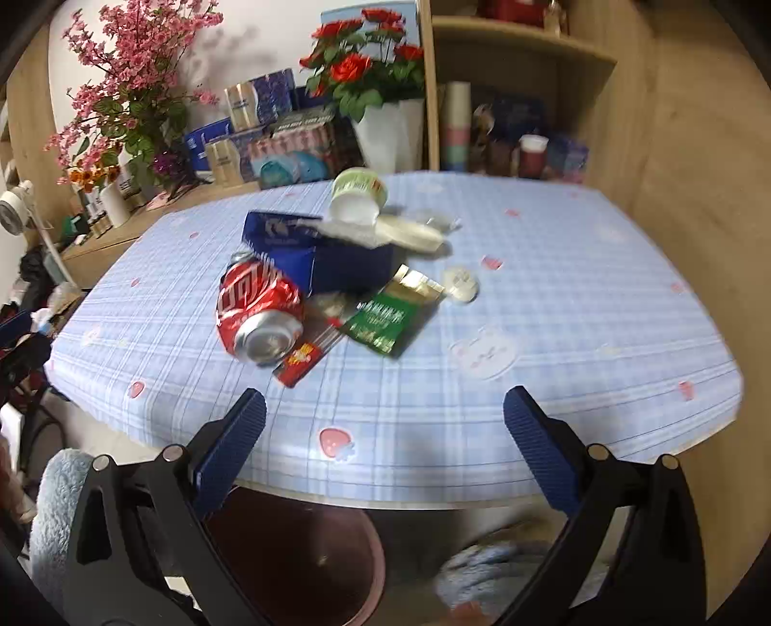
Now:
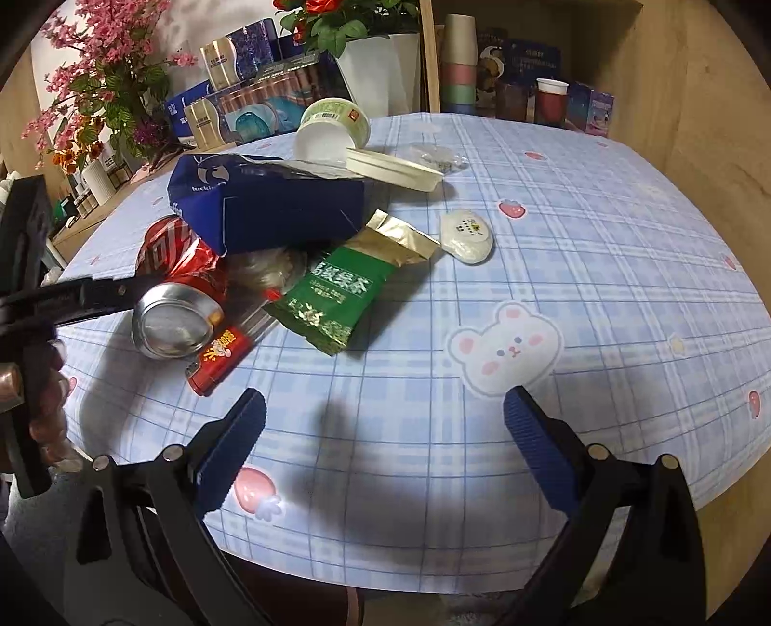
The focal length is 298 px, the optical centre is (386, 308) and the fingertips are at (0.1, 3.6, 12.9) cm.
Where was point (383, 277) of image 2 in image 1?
[411, 312]
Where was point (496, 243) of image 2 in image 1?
[479, 289]
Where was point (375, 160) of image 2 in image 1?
[396, 228]
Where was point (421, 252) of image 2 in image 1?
[430, 296]
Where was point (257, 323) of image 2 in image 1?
[324, 340]
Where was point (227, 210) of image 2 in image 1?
[314, 268]
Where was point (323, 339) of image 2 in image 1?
[375, 349]
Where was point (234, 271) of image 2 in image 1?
[307, 304]
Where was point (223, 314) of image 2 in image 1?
[302, 333]
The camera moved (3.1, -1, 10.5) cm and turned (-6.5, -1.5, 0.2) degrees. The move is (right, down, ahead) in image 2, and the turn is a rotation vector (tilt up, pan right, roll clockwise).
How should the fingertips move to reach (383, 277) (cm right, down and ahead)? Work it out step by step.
Same point in image 1: (411, 312)
Lens distortion: small
Corrected for the turn = (411, 312) rotated by (6.5, 1.5, -0.2) degrees = (419, 278)
Parallax in x = 419 − 383 = 36 px
Pixels from centre = 419 − 386 = 33 px
Depth = (focal length × move right − pixels from centre × move ahead) ÷ parallax = (298 × 3.1 − 33 × 10.5) ÷ 36 = (923.8 − 346.5) ÷ 36 = 577.3 ÷ 36 = 16.0 cm
Right of the camera = (x − centre x) × depth ÷ focal length = (383 − 386) × 16.0 ÷ 298 = -0.2 cm
Down from the camera = (y − centre y) × depth ÷ focal length = (277 − 308) × 16.0 ÷ 298 = -1.7 cm
From the fingertips = (right, down, depth) − fingertips = (-0.2, -1.7, 16.0) − (0.1, 3.6, 12.9) = (-0.3, -5.3, 3.1) cm
Between the fingers? no
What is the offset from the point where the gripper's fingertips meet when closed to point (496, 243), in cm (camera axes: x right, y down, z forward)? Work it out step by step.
Same point in image 1: (479, 289)
Lens distortion: too large to triangulate
Estimated depth ≈ 20.6 cm
Right of the camera ≈ 8.1 cm
Down from the camera ≈ -4.8 cm
From the fingertips = (right, down, depth) − fingertips = (8.1, -4.8, 20.6) − (0.1, 3.6, 12.9) = (8.0, -8.4, 7.7) cm
Between the fingers? no
